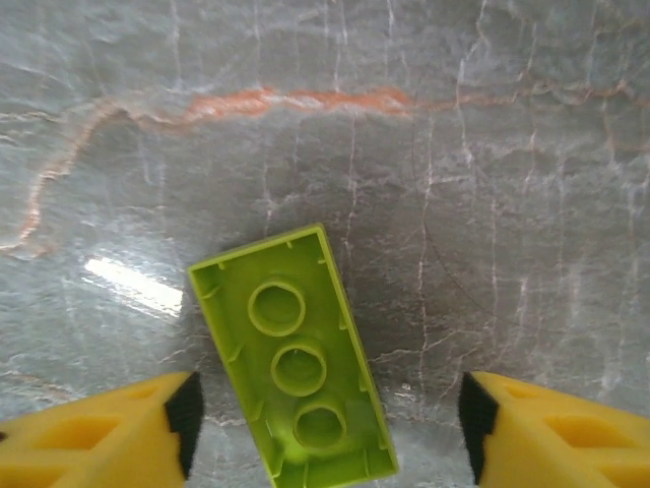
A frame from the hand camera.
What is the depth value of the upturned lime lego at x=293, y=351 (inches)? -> 3.8 inches
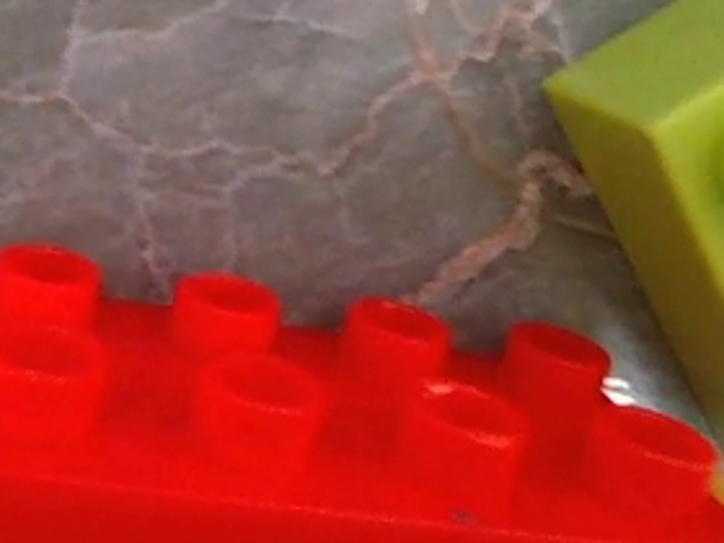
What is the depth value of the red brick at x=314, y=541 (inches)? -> 2.8 inches
